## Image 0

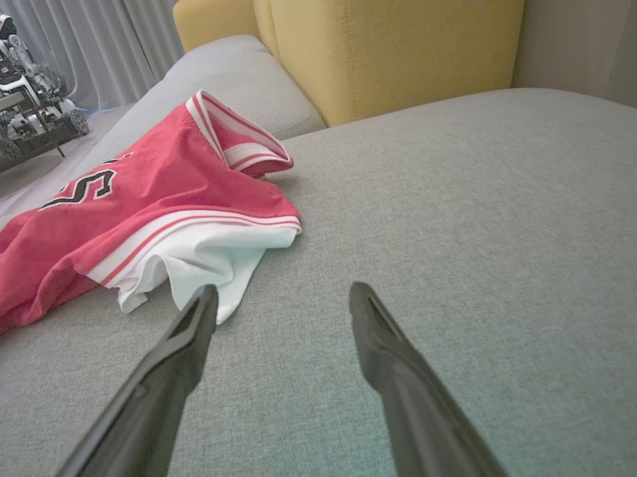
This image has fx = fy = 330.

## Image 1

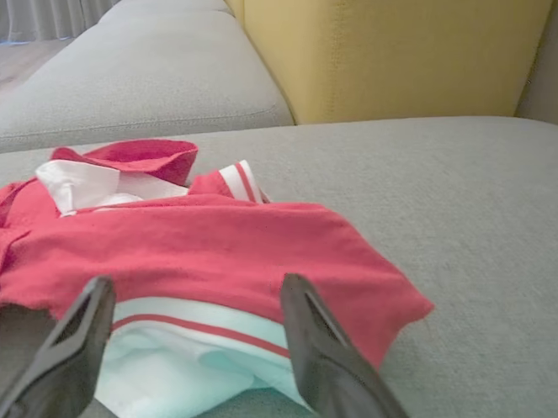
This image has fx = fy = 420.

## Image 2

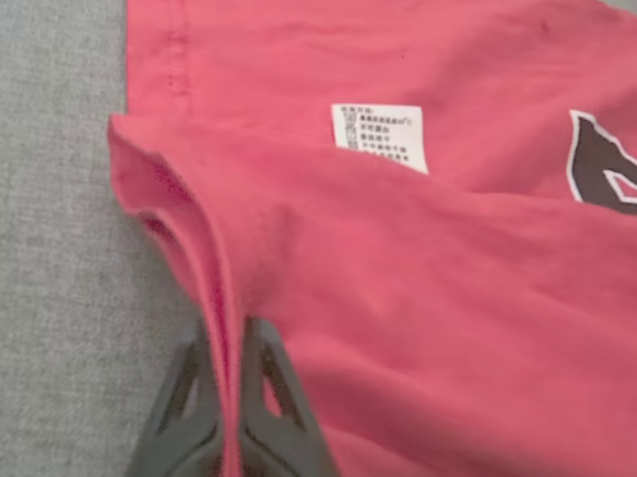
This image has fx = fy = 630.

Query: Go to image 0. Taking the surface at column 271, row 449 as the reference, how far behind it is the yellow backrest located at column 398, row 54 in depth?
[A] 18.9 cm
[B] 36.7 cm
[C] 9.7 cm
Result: B
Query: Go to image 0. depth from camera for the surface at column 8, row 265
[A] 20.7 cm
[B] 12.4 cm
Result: A
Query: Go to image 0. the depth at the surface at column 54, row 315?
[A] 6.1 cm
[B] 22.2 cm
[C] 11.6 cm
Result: B
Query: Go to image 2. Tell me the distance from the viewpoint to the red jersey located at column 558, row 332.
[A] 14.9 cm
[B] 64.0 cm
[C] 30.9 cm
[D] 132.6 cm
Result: A
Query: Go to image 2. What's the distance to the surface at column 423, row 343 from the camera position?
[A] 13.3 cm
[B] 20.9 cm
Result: A
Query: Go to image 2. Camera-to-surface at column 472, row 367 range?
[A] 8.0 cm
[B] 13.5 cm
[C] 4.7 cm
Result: B
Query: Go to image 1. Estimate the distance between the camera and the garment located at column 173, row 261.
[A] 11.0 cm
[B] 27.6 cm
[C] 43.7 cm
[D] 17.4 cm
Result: D
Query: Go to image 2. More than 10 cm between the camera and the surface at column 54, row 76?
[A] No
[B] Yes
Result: B
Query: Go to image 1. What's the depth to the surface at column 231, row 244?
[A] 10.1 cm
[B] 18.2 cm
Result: B
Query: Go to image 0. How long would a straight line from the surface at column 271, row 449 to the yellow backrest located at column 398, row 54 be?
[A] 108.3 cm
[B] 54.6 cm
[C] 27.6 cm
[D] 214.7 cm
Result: B
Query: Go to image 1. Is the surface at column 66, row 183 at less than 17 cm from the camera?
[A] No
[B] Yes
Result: A
